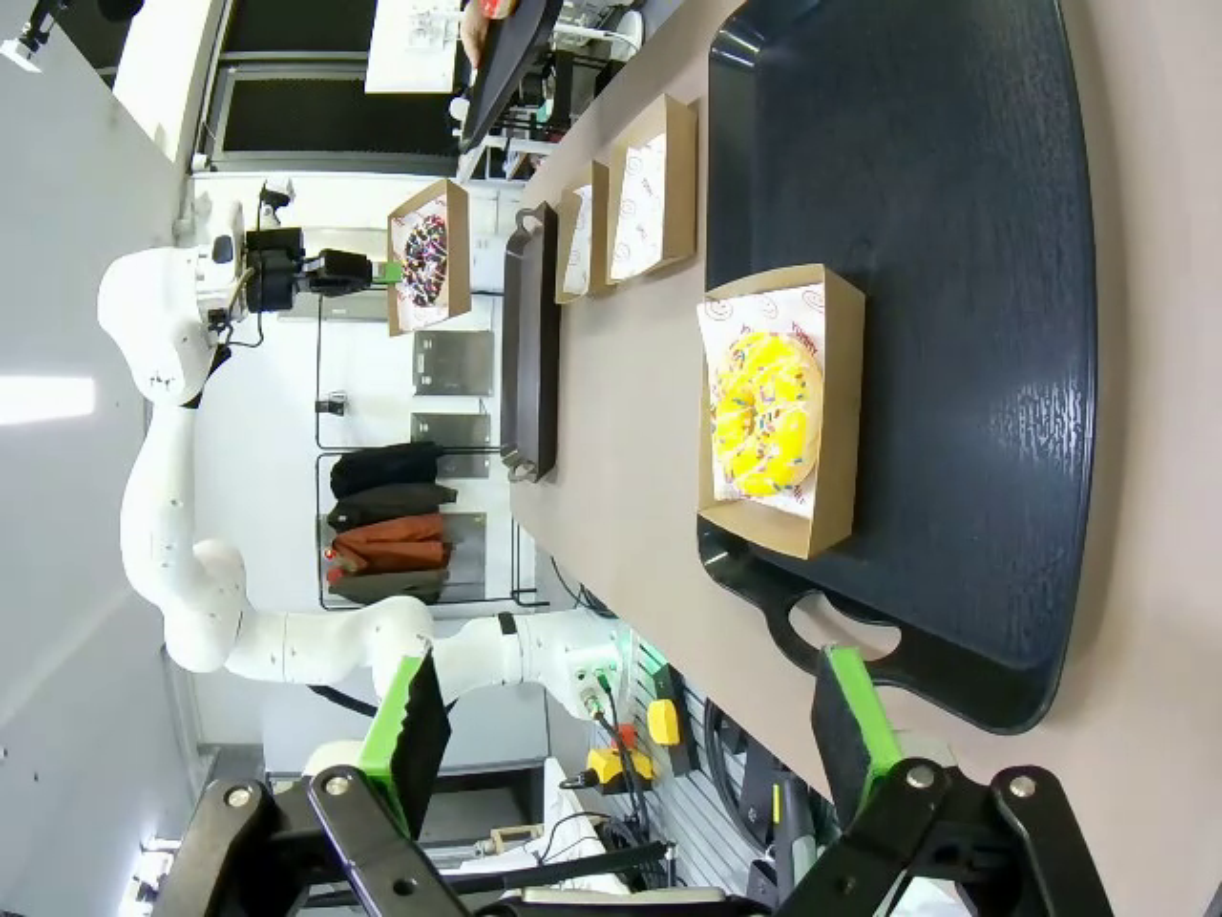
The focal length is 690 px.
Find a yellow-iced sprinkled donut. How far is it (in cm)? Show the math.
Position in the image: (770, 381)
Endpoints: (767, 333), (767, 495)
Span in the image = 495 - 333 = 162 px
Actual span ≈ 8.8 cm
Distance from the camera = focal length × actual span / span in the image = 690 × 8.8 / 162 = 37.5 cm
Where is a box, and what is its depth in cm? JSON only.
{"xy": [795, 535], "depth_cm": 35.3}
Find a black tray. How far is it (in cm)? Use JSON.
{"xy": [898, 144], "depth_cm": 29.9}
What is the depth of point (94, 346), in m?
2.551
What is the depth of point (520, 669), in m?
1.060
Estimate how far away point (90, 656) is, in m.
2.420
